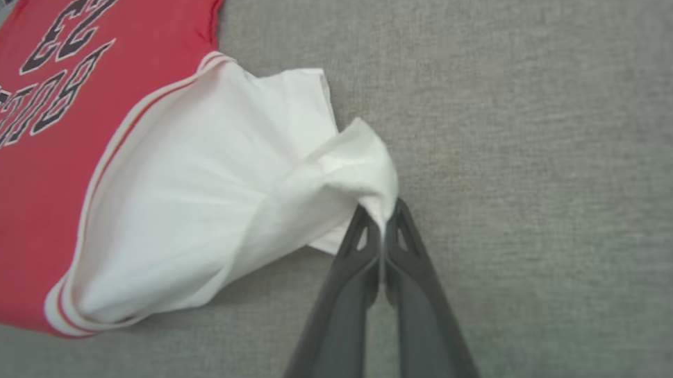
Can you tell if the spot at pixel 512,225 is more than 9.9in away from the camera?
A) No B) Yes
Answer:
A) No
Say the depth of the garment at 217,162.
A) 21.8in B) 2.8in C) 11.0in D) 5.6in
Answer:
D) 5.6in
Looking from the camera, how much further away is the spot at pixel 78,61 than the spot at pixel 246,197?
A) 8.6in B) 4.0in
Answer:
B) 4.0in
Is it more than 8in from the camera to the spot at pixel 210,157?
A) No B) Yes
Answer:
A) No
